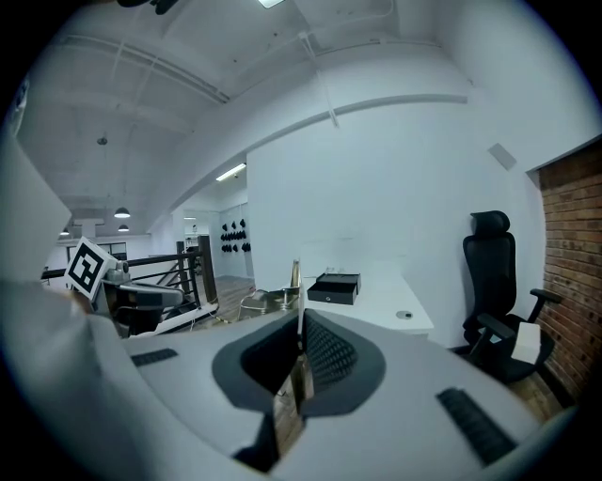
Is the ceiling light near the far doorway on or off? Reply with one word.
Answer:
On
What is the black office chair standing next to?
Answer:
The black office chair is next to a brick wall.
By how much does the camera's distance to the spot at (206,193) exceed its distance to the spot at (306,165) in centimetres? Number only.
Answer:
320
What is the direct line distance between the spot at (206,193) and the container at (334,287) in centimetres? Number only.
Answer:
547
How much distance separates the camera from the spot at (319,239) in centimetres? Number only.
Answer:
115
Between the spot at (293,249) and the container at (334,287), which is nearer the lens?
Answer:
container at (334,287)
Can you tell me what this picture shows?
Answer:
A fisheye view from a gripper shows a bright white-walled room with a black box on a white desk, an office chair, a brick wall and a railing in the background.
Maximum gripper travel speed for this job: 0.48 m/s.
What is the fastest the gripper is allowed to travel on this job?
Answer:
The gripper may travel at up to 0.48 m/s.
